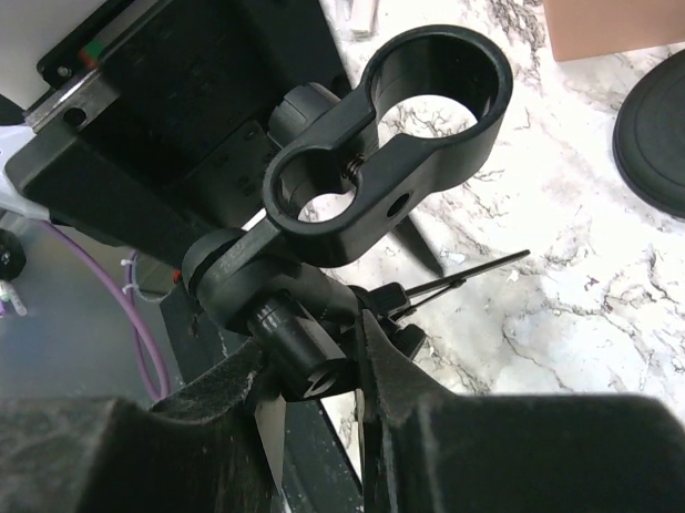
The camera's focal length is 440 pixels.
How far is the spot at (203, 130) from me, looking through this camera? Reply in plain English.
Somewhere near 13.8 cm.
Compared with the spot at (653, 182), is the spot at (312, 390) farther from the camera? (yes/no)
No
please estimate depth for the spot at (99, 170)
Reply in plain English.
That's 11.3 cm.
Let me know the depth of the spot at (646, 347). Reply in plain English.
Somewhere near 24.4 cm.
Give me the range from the camera to the spot at (259, 67). Reply in plain English.
Depth: 13.5 cm.
Depth to the spot at (338, 502), please. Reply in plain English.
Roughly 32.0 cm from the viewpoint.
